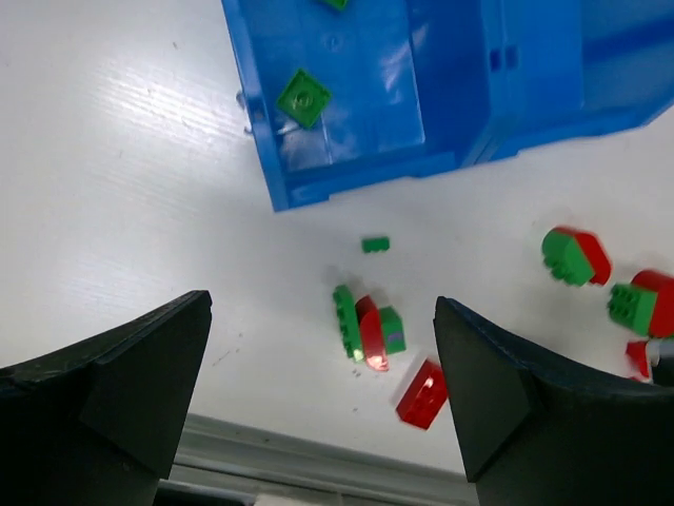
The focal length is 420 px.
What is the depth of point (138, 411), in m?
0.097
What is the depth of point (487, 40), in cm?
23.5
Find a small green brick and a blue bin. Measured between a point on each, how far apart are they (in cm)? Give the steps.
Small green brick: at (302, 100), depth ≈ 31.1 cm
Blue bin: at (443, 84), depth ≈ 29.6 cm
Difference in the image plane ≈ 10.3 cm
Depth difference = 31.1 − 29.6 = 1.5 cm
Straight-line distance = √(difference in the image plane² + depth difference²) = √(10.3² + 1.5²) = 10.4 cm
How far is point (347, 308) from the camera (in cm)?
35.1
